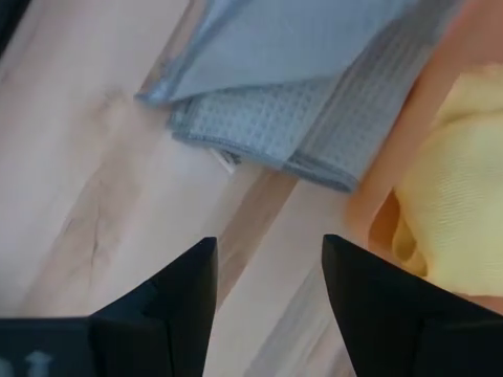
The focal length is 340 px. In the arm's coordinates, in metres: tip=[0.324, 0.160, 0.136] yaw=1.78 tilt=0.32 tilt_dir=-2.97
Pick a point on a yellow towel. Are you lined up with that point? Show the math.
Yellow towel: pixel (481, 240)
Going straight down, the gripper lands at: (249, 212)
Gap right in the picture ≈ 0.134 m
Gap up in the picture ≈ -0.012 m
Picture right, in the arm's axes = (cos(yaw), sin(yaw)) = (cos(1.78), sin(1.78)) = (-0.208, 0.978)
Picture up, in the arm's axes = (-sin(yaw), cos(yaw)) = (-0.978, -0.208)
Move = gap right * picture right + gap up * picture up = 0.134 * (-0.208, 0.978) + (-0.012) * (-0.978, -0.208) = (-0.016, 0.134) m
Goal = tip + move = (0.324, 0.160) + (-0.016, 0.134) = (0.308, 0.294) m
Length of the move = sqrt((-0.016)^2 + 0.134^2) = 0.135 m
Lined up (within 0.02 m)? 0.135 >= 0.02, so no
